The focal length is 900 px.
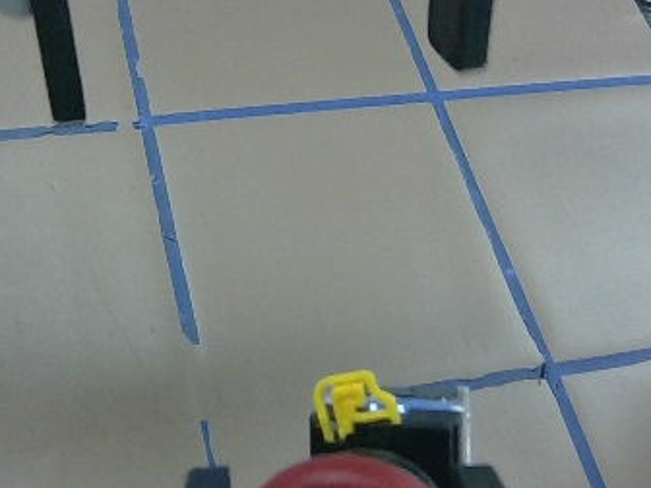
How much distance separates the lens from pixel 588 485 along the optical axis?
0.595 meters

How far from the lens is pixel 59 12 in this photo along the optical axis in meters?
0.176

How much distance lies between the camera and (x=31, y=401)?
0.544 metres

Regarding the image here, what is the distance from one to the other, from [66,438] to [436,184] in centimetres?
32.8

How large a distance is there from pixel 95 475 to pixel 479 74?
1.479 ft

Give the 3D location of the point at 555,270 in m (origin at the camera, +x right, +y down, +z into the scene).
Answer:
(0.168, 0.019, 0.676)

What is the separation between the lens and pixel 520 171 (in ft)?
2.354

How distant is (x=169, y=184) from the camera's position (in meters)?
0.644

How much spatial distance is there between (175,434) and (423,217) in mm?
246

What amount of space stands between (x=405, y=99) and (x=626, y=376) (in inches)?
10.57

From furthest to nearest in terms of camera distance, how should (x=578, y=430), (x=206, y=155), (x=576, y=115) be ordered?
(x=576, y=115) > (x=206, y=155) > (x=578, y=430)

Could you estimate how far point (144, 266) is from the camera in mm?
607

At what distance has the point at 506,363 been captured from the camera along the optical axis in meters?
0.627

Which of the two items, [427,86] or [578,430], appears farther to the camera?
[427,86]

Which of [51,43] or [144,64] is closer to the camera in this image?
[51,43]

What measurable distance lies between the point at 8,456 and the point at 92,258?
5.51 inches

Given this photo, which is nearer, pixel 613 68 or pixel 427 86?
pixel 427 86

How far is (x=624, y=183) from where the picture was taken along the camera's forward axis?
2.408 ft

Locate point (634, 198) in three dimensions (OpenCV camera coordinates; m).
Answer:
(0.244, -0.037, 0.727)

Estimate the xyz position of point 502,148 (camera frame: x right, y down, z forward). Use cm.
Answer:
(14.1, -7.7, 72.7)

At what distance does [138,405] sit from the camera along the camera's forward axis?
0.557 meters

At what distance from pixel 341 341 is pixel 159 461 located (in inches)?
5.67

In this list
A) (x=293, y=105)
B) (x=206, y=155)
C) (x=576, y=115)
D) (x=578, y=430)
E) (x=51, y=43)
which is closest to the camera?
(x=51, y=43)
